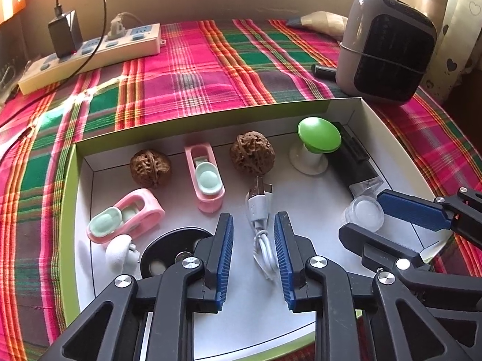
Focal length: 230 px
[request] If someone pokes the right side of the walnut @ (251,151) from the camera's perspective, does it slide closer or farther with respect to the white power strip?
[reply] closer
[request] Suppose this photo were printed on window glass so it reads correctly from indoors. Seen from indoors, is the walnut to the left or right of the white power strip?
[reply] right
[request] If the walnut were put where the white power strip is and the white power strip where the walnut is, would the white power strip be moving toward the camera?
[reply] yes
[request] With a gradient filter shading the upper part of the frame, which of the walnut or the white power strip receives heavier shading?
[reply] the white power strip
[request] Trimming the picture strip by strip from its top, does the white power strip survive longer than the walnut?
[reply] no
